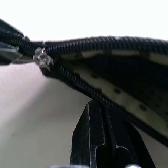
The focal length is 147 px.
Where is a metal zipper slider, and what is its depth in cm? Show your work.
Location: (42, 57)
Edges: (35, 50), (50, 68)
Apparent span = sqrt((50 - 35)^2 + (68 - 50)^2) = 23 px
Real span ≈ 1.1 cm
Distance = focal length * real span / apparent span = 147 * 1.1 / 23 = 7.0 cm
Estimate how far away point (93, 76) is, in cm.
7.4
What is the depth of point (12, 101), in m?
0.141
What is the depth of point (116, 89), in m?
0.071
